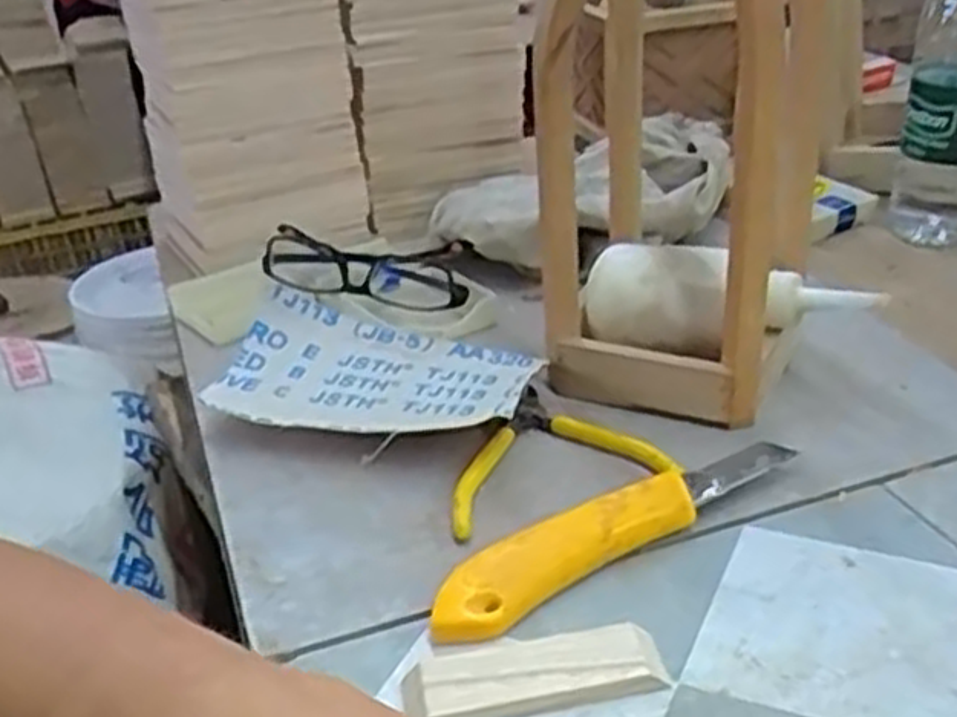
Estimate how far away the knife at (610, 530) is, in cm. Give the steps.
Edge pixels: (431, 637), (774, 443)
Actual size parallel to the image plane ≈ 17.4 cm
Size in the image = √((774 - 431)² + (637 - 443)²) = 394 px
Focal length ≈ 1050 px
Depth = focal length × actual size / size in the image = 1050 × 17.4 / 394 = 46.4 cm
